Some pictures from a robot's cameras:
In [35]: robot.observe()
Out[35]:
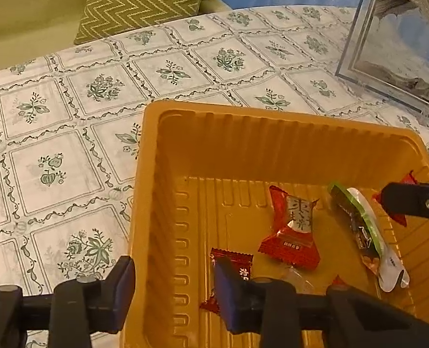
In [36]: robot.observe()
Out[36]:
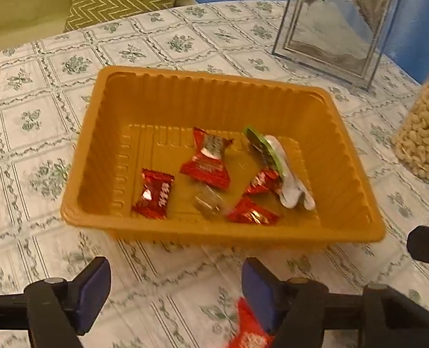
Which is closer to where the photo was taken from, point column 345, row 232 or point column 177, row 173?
Point column 345, row 232
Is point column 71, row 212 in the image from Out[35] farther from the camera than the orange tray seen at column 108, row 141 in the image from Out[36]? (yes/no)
No
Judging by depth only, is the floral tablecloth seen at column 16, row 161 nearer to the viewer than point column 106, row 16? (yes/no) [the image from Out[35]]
Yes
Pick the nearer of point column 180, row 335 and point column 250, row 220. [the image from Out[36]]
Point column 180, row 335
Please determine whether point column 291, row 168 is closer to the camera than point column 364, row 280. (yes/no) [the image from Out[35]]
No
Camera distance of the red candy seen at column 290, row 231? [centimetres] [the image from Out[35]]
27.0 centimeters
